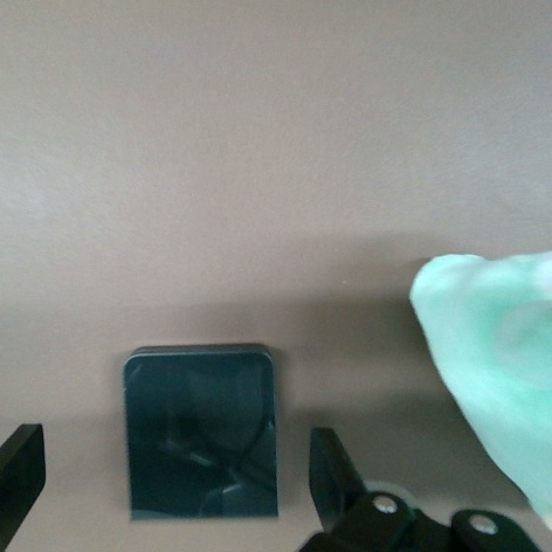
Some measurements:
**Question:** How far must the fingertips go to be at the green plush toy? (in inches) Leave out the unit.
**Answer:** 4.5

